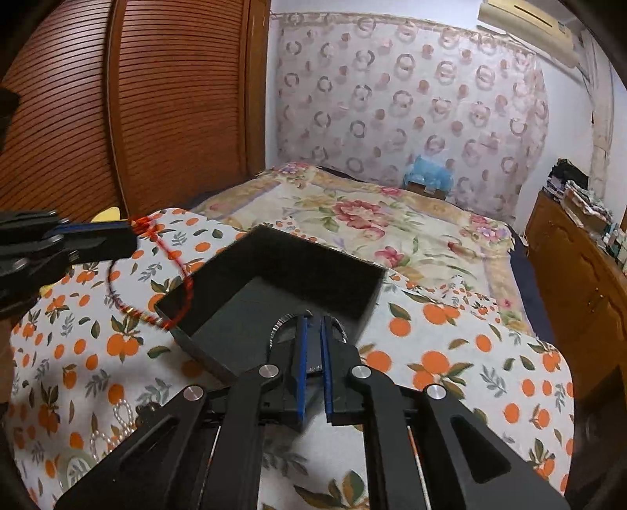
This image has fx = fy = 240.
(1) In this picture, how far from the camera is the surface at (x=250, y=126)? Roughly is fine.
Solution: Approx. 114 cm
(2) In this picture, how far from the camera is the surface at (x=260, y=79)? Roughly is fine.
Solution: Approx. 157 cm
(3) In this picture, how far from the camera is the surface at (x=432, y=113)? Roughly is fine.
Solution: Approx. 140 cm
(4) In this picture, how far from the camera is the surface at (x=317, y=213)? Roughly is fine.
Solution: Approx. 99 cm
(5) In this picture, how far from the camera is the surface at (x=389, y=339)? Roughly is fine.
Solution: Approx. 20 cm
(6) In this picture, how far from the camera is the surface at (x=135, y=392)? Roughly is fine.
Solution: Approx. 14 cm
